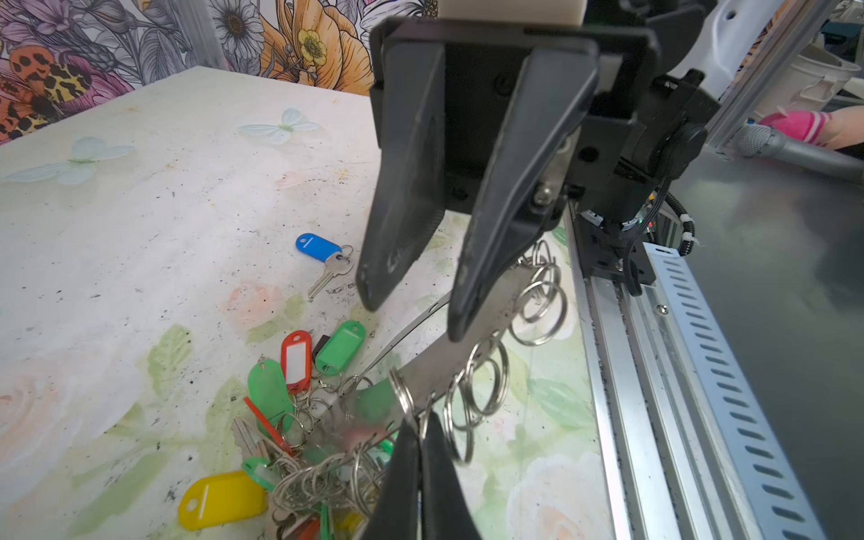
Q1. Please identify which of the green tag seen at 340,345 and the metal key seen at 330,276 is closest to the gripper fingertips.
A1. green tag

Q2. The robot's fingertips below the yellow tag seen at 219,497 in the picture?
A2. no

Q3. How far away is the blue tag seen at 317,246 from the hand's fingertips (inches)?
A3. 9.5

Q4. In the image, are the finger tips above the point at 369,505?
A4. yes

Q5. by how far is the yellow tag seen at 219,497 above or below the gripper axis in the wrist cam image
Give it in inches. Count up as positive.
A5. -3.8

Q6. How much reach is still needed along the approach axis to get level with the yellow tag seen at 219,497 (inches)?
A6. 1.3

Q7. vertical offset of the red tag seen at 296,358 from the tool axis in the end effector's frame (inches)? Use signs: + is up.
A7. -2.8

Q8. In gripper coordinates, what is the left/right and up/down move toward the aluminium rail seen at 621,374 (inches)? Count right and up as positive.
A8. [+6.5, -3.9]

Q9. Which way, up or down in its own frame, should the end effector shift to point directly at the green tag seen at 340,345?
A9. down

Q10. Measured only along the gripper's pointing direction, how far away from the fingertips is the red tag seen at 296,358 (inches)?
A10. 4.2

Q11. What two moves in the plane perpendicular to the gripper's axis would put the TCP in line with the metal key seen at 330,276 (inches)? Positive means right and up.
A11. [-3.2, -2.1]

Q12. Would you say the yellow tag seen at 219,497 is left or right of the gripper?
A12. left

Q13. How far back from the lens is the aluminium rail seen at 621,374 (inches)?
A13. 9.6

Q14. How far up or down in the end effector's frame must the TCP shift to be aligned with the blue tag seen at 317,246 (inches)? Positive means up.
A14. -1.5

